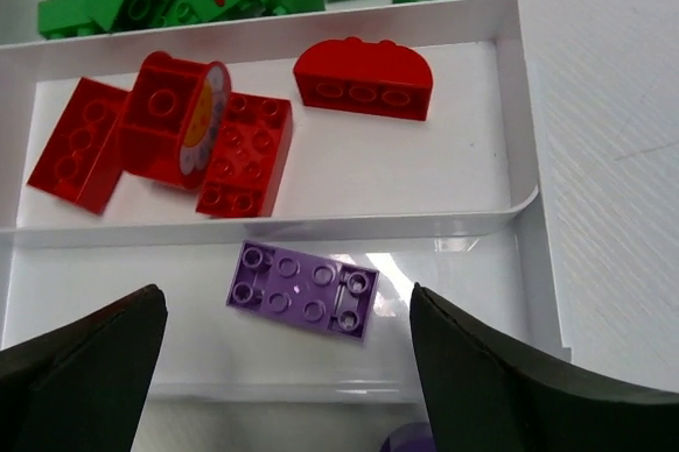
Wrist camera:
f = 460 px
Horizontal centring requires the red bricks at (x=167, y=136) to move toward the right.
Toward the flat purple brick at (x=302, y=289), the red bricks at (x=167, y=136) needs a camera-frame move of 5.9 centimetres right, 6.7 centimetres down and 0.3 centimetres forward.
